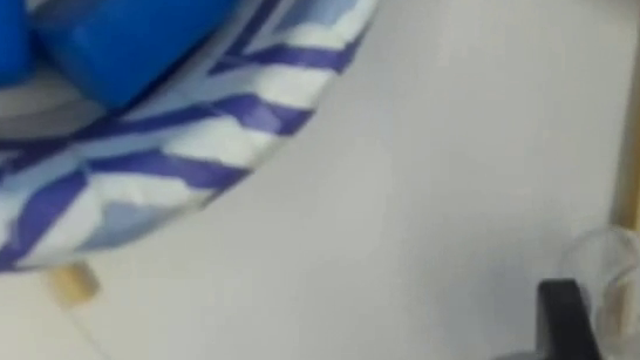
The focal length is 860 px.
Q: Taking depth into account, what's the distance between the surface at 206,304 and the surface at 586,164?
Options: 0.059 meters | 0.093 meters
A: 0.093 meters
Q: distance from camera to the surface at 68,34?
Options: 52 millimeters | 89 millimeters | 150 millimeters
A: 150 millimeters
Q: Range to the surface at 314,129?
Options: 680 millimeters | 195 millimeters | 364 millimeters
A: 195 millimeters
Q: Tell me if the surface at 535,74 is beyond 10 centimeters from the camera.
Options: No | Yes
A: Yes
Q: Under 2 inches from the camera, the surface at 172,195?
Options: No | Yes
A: No
